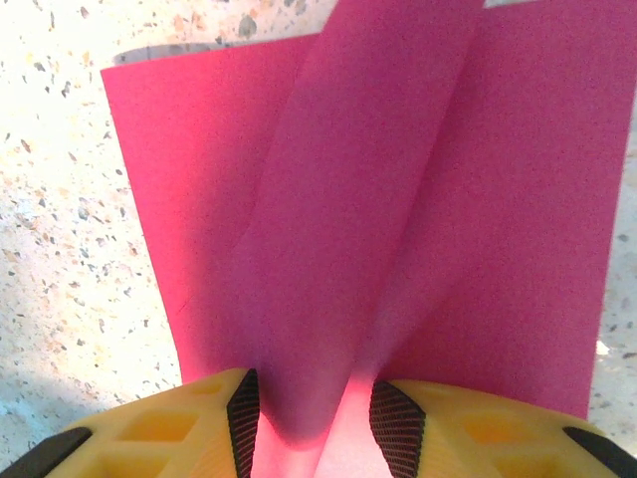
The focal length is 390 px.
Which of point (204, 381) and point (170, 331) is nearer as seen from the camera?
point (204, 381)

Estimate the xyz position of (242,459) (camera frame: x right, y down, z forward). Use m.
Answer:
(-0.016, 0.045, 0.080)

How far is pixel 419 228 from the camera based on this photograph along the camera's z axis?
0.238ft

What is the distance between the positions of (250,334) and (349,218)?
0.127 feet

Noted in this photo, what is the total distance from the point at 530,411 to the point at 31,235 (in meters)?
0.129

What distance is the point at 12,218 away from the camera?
0.109 m

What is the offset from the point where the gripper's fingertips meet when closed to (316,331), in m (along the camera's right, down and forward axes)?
(-0.002, -0.015, -0.007)

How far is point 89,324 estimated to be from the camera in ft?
0.374

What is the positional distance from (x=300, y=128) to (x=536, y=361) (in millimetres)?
63

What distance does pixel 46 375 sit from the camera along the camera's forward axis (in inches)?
5.16

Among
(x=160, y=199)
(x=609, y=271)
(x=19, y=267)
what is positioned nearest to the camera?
(x=609, y=271)

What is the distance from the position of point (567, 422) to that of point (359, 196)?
0.052 meters

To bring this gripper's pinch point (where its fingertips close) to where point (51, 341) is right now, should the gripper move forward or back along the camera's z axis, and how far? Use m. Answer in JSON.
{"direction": "forward", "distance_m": 0.030}

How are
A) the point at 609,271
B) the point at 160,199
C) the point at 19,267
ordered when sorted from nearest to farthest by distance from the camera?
the point at 609,271 → the point at 160,199 → the point at 19,267

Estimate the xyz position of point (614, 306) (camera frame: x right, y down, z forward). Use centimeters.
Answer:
(5.1, 1.1, 6.7)

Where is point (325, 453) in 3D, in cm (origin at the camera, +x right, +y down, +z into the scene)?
(0.2, 5.5, 10.1)

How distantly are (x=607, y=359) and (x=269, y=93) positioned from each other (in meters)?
0.079

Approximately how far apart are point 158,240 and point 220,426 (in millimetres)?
47

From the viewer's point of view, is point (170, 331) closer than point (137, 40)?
No

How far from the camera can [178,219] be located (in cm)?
8.9

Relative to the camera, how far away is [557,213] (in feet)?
0.212

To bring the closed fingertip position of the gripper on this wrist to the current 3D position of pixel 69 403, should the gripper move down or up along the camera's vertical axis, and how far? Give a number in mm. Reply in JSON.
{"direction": "down", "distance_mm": 21}

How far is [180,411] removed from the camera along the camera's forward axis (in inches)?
2.77

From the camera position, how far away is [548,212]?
65mm

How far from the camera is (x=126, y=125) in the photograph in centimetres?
8.5

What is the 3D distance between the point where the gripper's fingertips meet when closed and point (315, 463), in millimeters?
26

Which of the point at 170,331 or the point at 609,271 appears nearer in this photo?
the point at 609,271
